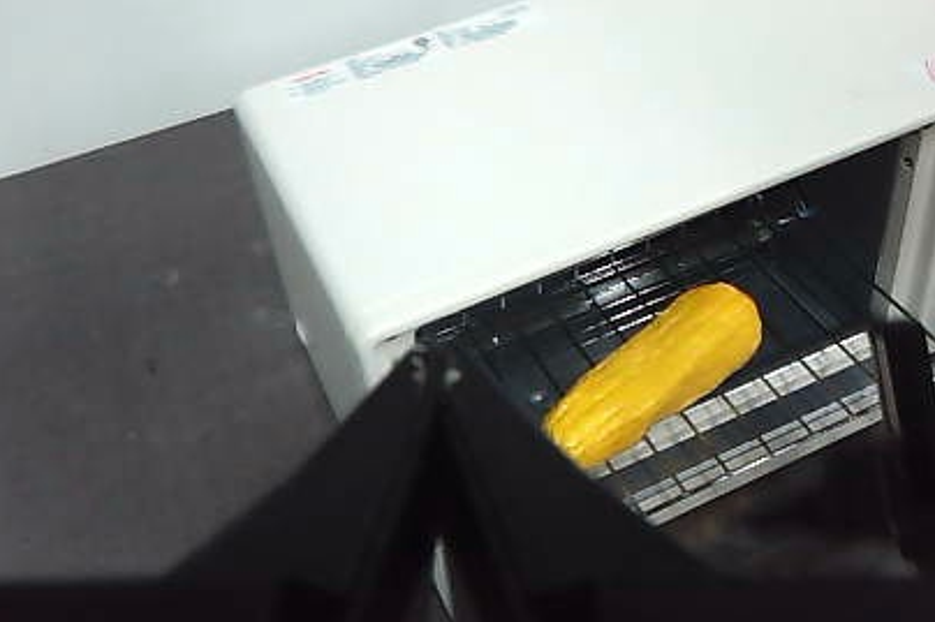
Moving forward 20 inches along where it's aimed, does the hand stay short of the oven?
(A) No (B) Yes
A

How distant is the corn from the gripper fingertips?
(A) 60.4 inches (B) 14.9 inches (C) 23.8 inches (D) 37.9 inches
B

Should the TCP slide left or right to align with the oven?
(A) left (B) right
B

